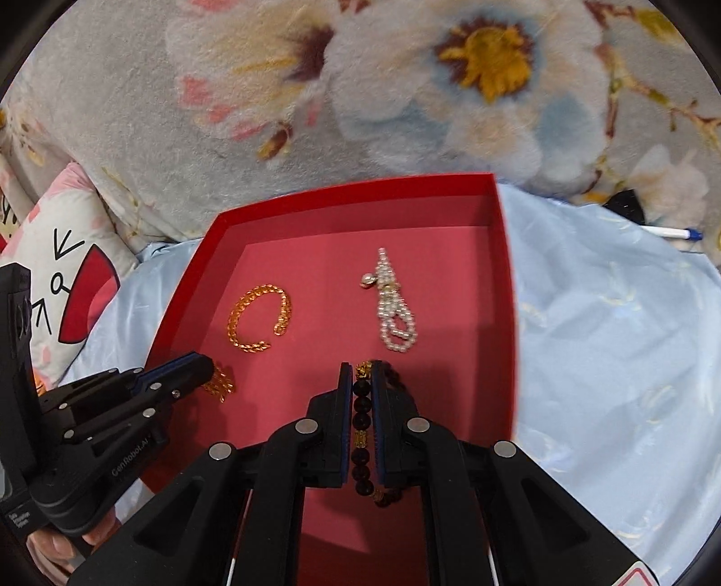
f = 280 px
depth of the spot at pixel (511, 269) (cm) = 11.5
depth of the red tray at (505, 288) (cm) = 12.6
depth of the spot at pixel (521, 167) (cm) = 19.0
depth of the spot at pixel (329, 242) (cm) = 22.9
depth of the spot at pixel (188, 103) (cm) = 17.2
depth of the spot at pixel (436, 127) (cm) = 18.2
